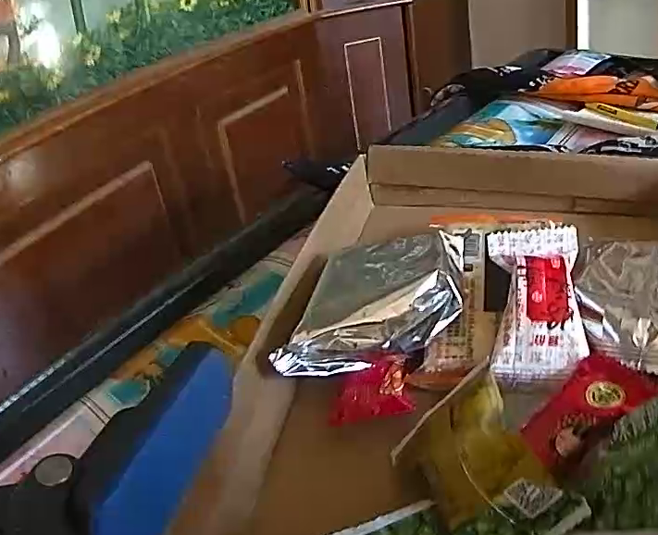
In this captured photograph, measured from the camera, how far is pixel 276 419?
228mm

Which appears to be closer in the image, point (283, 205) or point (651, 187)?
point (651, 187)

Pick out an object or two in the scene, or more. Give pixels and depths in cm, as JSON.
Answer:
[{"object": "shallow cardboard box", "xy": [531, 174], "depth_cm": 32.0}]

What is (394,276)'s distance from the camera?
0.233 metres

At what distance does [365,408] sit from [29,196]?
0.843 meters

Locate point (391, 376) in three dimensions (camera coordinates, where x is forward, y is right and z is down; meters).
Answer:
(0.224, 0.024, 0.044)

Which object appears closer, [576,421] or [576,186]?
[576,421]

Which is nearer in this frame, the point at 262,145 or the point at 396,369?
the point at 396,369

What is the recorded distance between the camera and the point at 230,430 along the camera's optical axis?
201mm

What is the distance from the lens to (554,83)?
1.519 feet

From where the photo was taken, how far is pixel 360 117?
1.494 metres

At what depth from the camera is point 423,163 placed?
340mm

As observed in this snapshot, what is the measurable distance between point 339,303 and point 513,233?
85 mm

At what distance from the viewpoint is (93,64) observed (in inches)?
37.90

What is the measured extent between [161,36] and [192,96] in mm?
146

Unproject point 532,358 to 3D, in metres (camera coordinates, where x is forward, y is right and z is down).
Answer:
(0.199, 0.073, 0.035)

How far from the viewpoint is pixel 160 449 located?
8.8cm

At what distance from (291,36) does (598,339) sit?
121.9 centimetres
